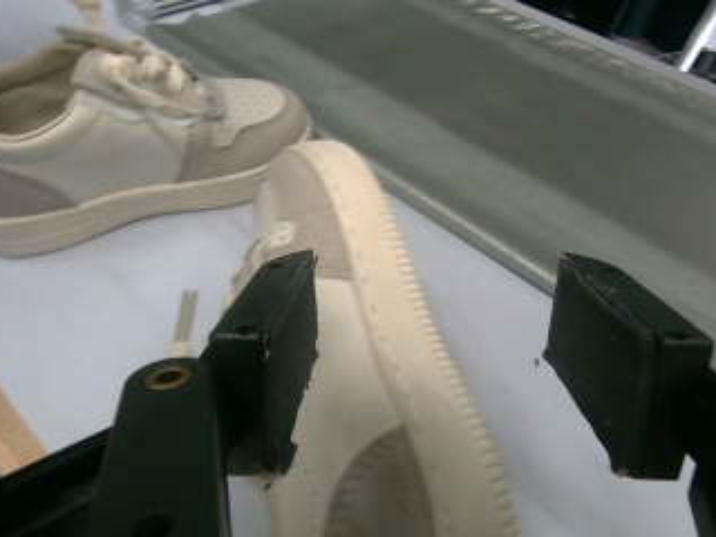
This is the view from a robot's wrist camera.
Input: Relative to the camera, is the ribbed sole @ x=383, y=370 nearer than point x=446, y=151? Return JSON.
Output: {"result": true}
